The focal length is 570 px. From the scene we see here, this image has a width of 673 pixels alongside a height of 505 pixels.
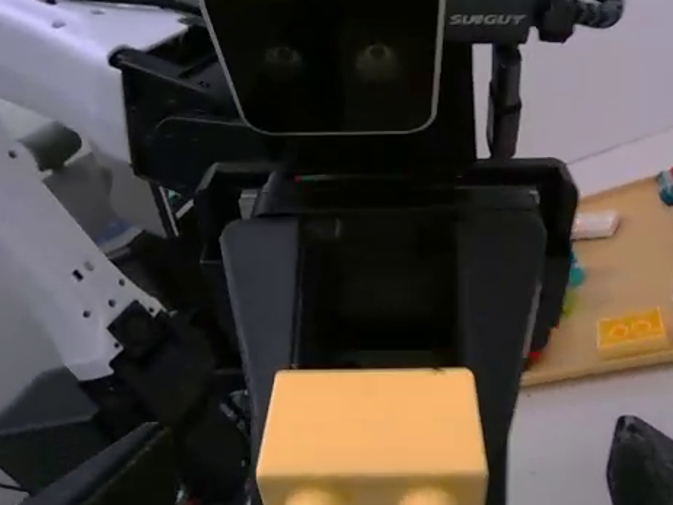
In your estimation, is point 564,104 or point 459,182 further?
point 564,104

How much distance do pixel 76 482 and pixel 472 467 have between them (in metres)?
0.051

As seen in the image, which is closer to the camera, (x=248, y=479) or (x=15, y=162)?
(x=15, y=162)

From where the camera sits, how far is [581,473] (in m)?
0.365

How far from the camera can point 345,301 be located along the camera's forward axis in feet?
0.482

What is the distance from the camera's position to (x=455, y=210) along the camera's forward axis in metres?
0.132

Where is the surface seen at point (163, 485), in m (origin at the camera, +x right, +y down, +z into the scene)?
(-0.027, 0.037, 0.094)

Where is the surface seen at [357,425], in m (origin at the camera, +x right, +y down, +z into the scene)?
(0.003, 0.026, 0.085)

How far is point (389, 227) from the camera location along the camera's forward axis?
5.36 inches

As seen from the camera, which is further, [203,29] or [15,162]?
[15,162]

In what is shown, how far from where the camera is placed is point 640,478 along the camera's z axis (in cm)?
8.0

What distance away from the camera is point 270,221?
135 millimetres

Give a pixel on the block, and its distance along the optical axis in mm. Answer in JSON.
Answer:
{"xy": [375, 447], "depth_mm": 82}

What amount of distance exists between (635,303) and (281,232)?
422 millimetres

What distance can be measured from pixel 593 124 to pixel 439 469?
27.98 inches

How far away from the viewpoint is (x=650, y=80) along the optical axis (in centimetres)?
64.0

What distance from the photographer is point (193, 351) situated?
0.456 m

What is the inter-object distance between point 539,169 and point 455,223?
3.4cm
